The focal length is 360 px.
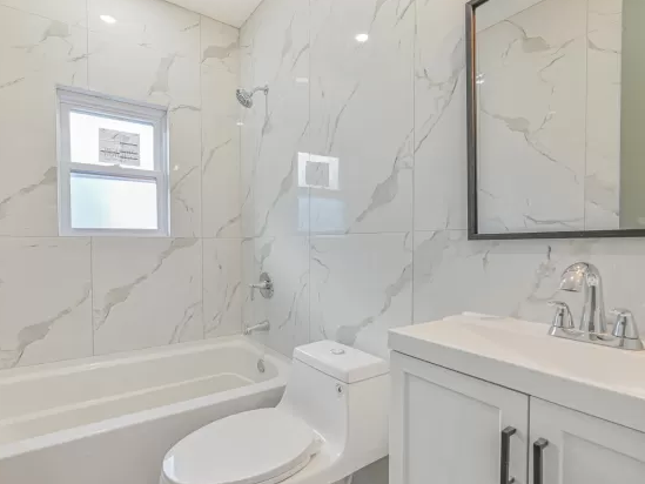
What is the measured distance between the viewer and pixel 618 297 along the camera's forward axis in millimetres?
907

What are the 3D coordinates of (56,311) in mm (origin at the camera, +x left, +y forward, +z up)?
(1443, 1848, -379)

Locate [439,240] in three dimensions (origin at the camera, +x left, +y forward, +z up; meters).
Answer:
(-0.40, 1.28, 0.00)

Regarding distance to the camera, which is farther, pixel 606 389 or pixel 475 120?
pixel 475 120

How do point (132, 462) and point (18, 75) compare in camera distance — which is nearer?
point (132, 462)

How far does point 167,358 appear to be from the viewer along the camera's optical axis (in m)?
2.09

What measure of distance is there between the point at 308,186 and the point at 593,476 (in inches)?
60.0

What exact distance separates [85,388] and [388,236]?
1772 millimetres

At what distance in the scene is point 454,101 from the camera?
1.24 m

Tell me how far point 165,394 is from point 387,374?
1.39m

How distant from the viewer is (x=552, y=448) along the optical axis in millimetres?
647

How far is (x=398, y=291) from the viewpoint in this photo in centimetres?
142

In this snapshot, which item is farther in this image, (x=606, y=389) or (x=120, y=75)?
(x=120, y=75)

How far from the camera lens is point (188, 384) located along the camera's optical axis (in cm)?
212

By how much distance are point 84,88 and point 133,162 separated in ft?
1.50

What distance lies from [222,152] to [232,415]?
1674 mm

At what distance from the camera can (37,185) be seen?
1808 millimetres

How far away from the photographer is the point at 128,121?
2.17 m

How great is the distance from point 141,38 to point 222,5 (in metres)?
0.54

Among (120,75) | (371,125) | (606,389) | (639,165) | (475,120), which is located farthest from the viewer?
(120,75)

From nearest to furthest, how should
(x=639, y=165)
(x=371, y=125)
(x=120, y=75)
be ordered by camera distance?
(x=639, y=165) < (x=371, y=125) < (x=120, y=75)

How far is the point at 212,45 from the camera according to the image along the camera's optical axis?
2381 millimetres

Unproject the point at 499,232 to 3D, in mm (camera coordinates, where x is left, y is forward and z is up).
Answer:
(-524, 1126, 28)
